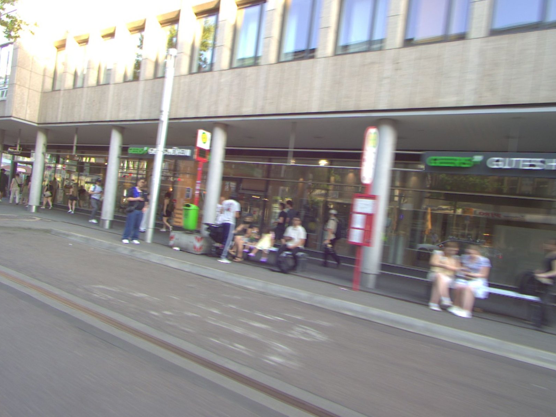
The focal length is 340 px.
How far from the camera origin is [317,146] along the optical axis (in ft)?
39.1

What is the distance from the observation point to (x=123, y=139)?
15.8 meters

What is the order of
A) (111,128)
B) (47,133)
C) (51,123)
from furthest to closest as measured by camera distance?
(47,133) > (51,123) > (111,128)

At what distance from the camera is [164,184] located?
23.4m

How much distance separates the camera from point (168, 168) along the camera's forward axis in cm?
2249

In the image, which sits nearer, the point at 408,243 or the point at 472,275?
the point at 472,275

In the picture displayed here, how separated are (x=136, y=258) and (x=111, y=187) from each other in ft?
18.6

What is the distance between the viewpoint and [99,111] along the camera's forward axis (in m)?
13.3

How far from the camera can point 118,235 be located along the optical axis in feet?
39.1

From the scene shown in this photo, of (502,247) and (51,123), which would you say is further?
(51,123)

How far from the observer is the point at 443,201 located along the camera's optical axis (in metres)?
15.8

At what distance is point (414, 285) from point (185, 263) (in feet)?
20.0

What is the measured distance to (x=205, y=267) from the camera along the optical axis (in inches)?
300

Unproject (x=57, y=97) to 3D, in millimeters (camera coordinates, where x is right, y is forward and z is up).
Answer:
(-9401, 14867, 4543)

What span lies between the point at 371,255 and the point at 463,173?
2.56 m

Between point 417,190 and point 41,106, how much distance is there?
16146mm

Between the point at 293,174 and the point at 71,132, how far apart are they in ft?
34.2

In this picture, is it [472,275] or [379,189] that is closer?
[472,275]

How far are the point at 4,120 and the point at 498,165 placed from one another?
60.3 ft

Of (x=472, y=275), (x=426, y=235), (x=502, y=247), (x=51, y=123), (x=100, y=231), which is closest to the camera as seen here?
(x=472, y=275)

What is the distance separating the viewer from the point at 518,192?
9256 mm

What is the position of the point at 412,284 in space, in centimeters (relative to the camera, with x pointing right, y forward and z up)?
(366, 925, -200)

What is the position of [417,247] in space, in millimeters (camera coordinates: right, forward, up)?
(4312, 10488, -1148)
